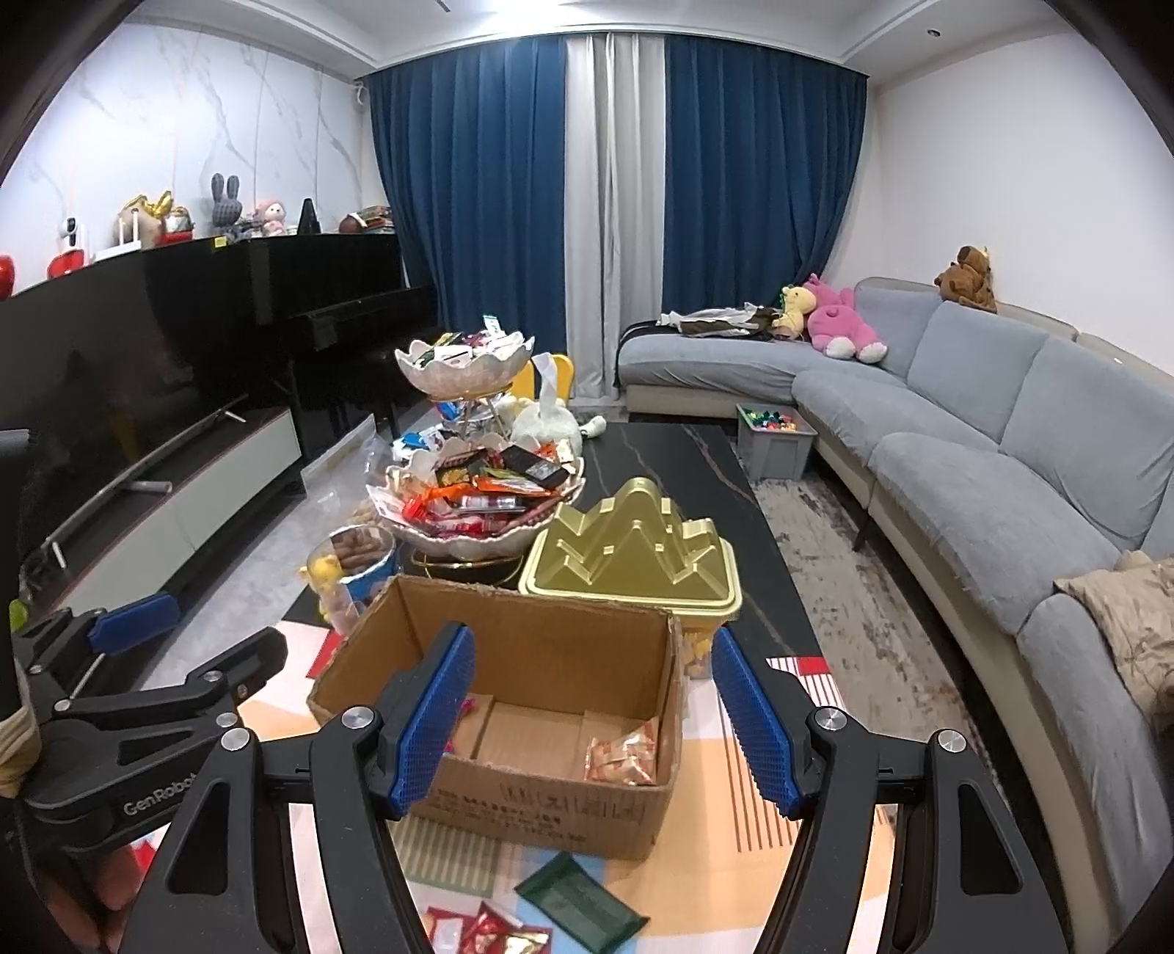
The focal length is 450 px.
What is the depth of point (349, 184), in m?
2.000
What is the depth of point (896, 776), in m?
0.062
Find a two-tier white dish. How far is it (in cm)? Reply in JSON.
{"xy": [412, 514], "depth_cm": 51.7}
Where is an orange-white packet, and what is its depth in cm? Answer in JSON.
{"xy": [622, 750], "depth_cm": 31.3}
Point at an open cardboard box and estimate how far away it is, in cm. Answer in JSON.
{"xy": [513, 624], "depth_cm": 34.9}
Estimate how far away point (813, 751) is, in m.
0.072
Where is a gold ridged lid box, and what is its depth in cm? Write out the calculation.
Pixel: (630, 551)
Edge pixels: (549, 522), (742, 594)
Apparent size = √((742 − 549)² + (594 − 522)²) = 206 px
True size ≈ 19.3 cm
Distance from the camera = focal length × true size ÷ apparent size = 450 × 19.3 ÷ 206 = 42.2 cm
